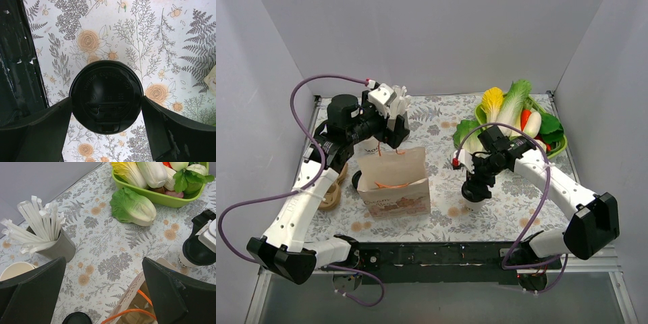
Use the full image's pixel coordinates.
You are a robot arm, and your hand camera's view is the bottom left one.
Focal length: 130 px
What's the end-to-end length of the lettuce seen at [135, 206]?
~6.9 inches

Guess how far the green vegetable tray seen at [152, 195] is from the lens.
~19.7 inches

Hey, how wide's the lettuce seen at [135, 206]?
~4.4 inches

